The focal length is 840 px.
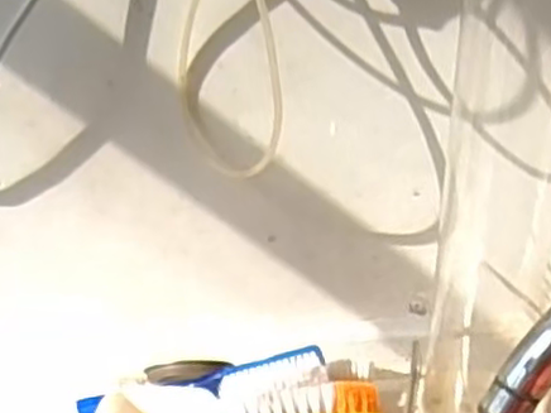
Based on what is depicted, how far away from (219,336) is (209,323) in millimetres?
16

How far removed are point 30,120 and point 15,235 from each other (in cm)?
11.9

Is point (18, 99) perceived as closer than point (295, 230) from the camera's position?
Yes

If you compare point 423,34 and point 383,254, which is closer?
point 423,34

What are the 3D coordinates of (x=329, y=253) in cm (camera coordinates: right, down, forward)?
(4.7, 4.2, 75.6)

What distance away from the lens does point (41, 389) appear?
801 millimetres

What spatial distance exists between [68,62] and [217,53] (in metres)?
0.118

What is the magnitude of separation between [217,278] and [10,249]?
19.3cm

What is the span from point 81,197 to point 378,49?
0.273m

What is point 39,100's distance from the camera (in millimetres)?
672

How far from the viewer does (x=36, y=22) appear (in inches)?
25.19

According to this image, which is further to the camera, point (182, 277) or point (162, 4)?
point (182, 277)

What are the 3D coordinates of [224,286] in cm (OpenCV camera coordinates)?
(-4.7, 7.3, 76.9)

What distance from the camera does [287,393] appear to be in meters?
0.695

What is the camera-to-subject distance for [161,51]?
0.658 metres

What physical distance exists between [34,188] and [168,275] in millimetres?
144

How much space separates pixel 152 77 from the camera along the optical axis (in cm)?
67.0

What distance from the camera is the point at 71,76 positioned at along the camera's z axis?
26.26 inches

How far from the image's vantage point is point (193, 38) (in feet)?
2.140

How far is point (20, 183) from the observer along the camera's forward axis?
71.1 cm

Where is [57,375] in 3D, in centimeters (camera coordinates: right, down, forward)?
(-21.6, 16.7, 80.0)
